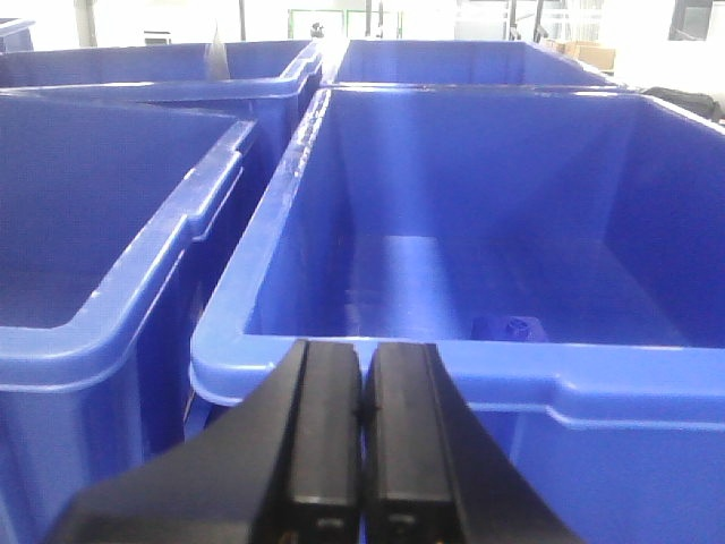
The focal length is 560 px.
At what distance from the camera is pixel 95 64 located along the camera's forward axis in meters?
0.801

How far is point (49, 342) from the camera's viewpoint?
0.630 ft

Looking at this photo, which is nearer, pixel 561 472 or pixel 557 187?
pixel 561 472

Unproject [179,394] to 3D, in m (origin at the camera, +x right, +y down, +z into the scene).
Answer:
(-0.088, 0.076, 0.291)

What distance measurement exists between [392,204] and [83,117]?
32.7 centimetres

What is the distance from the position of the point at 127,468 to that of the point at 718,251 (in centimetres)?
44.2

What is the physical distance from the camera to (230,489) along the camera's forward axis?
64mm

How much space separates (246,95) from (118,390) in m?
0.335

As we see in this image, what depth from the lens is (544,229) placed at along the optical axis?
2.114ft

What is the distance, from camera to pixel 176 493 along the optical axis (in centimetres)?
6.2

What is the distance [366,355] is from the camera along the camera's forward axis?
178mm

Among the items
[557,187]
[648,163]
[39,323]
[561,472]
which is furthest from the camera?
[557,187]

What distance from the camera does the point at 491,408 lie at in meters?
0.180

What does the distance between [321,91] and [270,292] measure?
0.396 m

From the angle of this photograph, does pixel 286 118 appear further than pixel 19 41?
No

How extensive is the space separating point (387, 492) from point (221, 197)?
28.3 cm

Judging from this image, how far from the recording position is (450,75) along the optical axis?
3.359 ft

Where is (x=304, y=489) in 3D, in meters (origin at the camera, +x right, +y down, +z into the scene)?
(-0.006, 0.033, 0.077)

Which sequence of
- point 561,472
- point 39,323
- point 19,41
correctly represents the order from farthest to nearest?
point 19,41
point 39,323
point 561,472

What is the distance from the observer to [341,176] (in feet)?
2.032

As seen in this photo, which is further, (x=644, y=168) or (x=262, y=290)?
(x=644, y=168)

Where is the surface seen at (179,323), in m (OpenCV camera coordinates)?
(-0.086, 0.038, 0.285)

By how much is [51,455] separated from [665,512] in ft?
0.739
